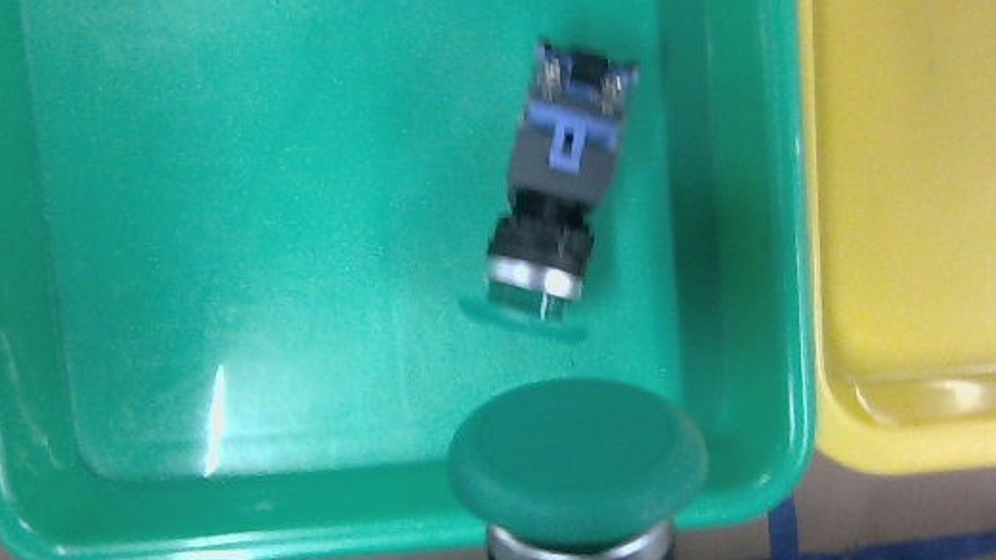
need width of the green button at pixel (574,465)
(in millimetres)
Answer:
40 mm.
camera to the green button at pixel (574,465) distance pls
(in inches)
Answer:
5.4 in.
